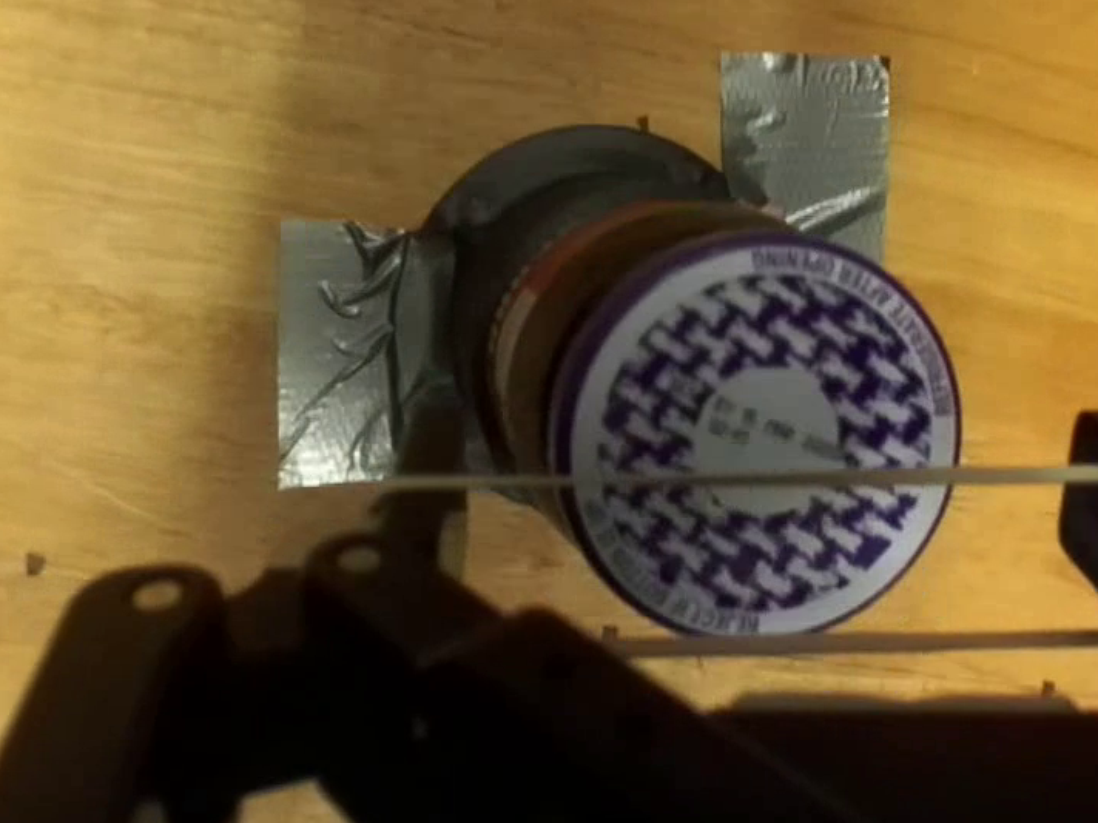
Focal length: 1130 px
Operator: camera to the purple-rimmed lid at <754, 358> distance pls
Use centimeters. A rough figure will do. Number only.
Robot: 17
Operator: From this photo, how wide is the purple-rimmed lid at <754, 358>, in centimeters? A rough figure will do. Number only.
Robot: 7
